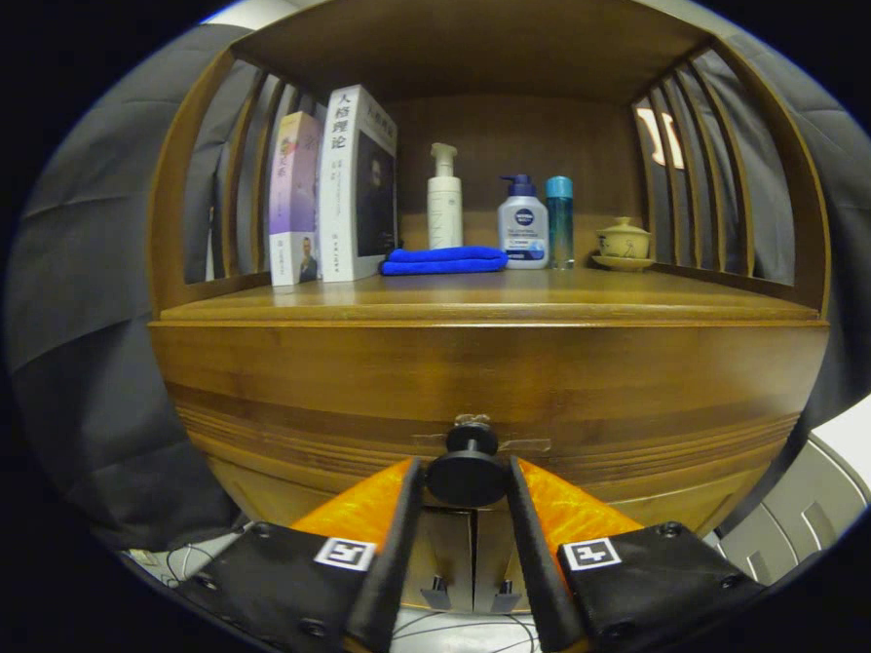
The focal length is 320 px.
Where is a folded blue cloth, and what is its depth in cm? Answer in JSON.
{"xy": [444, 256], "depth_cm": 33.2}
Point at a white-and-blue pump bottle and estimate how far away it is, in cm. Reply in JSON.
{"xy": [523, 223], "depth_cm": 36.0}
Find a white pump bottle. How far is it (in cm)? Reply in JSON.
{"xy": [444, 198], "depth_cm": 36.6}
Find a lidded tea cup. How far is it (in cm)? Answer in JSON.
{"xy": [624, 243], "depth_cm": 36.9}
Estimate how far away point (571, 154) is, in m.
0.430
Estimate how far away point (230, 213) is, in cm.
24.3
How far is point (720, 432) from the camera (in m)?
0.161
